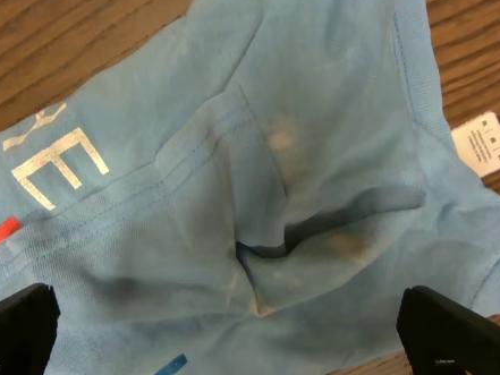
Input: What translation, sideways and vertical only, points the jaws at the white label at pixel (484,148) in centimeters?
Output: 11.9 centimeters to the right and 0.9 centimeters up to line up with the white label at pixel (484,148).
Input: What is the forward (approach-axis) distance from the jaw tips to the white label at pixel (484,148) in centimeters?
Output: Around 8.7 centimeters forward.
Input: How much reach is still needed along the approach axis to get level with the T-shirt at pixel (229,198) in centimeters?
Output: Estimated 6.5 centimeters.
